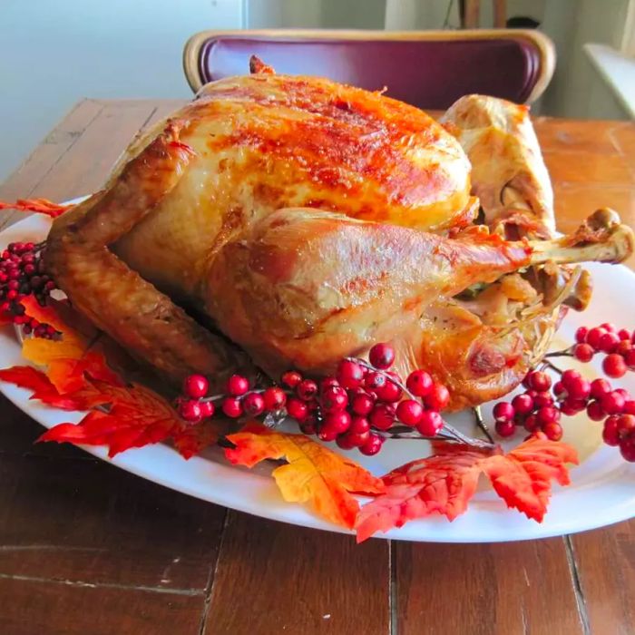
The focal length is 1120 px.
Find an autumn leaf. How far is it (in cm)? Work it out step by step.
Position in the image: (462, 481)
Edge pixels: (360, 510), (576, 459)
Size in pixels = sqrt((576 - 360)^2 + (510 - 459)^2) = 222 px
Physical size ≈ 12.7 cm
Depth = focal length * physical size / size in pixels = 1120 * 12.7 / 222 = 64.1 cm
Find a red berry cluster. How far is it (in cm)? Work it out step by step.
Position in the image: (332, 401)
Edge pixels: (177, 401), (446, 401)
Size in pixels = 446 - 177 = 269 px
Physical size ≈ 15.8 cm
Depth = focal length * physical size / size in pixels = 1120 * 15.8 / 269 = 65.8 cm
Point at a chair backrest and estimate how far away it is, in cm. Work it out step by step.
Position in the image: (387, 62)
Edge pixels: (183, 53), (551, 67)
Size in pixels = sqrt((551 - 183)^2 + (67 - 53)^2) = 368 px
Physical size ≈ 44.5 cm
Depth = focal length * physical size / size in pixels = 1120 * 44.5 / 368 = 135.4 cm
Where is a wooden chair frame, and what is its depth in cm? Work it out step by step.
Position in the image: (379, 34)
Edge pixels: (186, 43), (553, 48)
Size in pixels = sqrt((553 - 186)^2 + (48 - 43)^2) = 367 px
Physical size ≈ 43.7 cm
Depth = focal length * physical size / size in pixels = 1120 * 43.7 / 367 = 133.4 cm
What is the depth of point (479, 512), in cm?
63.2
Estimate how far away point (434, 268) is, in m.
0.68
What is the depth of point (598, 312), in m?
0.87
